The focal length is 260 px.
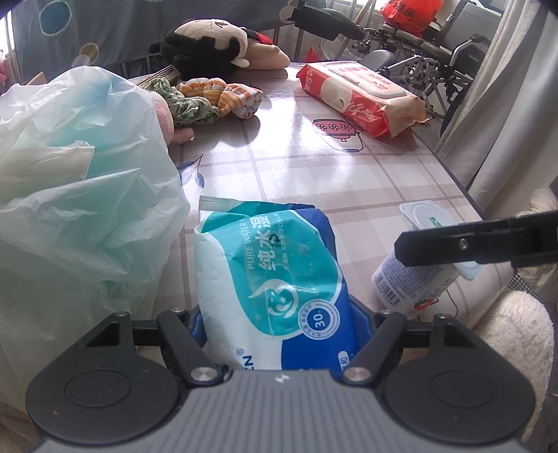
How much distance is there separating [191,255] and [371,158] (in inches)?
8.75

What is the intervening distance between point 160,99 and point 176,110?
35 millimetres

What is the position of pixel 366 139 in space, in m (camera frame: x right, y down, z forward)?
(0.105, -0.124, 0.300)

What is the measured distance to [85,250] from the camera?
8.7cm

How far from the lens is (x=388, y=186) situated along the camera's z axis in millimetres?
256

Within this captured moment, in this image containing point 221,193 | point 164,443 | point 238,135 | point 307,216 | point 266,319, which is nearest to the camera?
point 164,443

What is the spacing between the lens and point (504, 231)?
0.080 metres

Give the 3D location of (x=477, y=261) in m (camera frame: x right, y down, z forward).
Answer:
(0.086, 0.011, 0.091)

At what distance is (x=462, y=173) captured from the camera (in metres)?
0.819

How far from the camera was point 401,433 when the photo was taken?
0.127 feet

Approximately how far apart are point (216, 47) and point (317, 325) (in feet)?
1.180

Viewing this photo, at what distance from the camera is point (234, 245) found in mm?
123

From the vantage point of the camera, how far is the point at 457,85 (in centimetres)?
80.1

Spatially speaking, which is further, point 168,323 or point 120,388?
point 168,323

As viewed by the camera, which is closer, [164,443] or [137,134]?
[164,443]

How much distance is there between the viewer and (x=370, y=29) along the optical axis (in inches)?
35.75

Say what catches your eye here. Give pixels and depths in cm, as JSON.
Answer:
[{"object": "cup", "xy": [411, 279], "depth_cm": 13.9}, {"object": "blue-and-white wet wipes pack", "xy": [276, 282], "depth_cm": 11.8}]

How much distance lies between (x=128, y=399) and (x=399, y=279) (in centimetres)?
15.0
